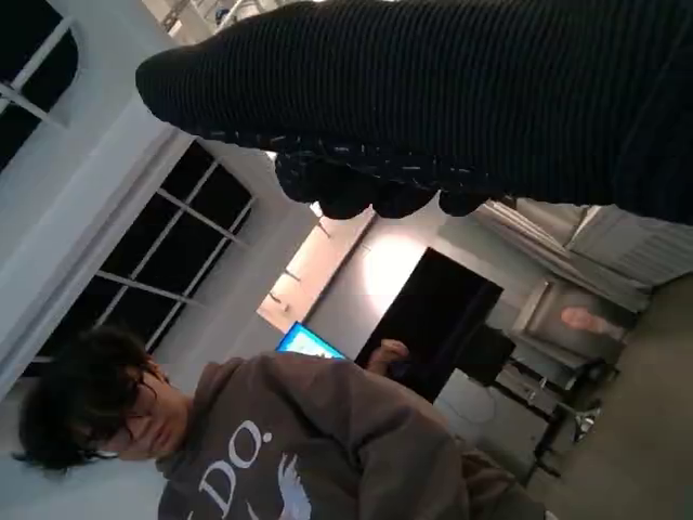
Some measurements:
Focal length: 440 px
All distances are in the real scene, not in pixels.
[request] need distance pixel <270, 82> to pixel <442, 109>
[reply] 3.1 cm
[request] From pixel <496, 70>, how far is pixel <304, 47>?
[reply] 3.1 cm
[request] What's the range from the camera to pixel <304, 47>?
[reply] 7.1 cm
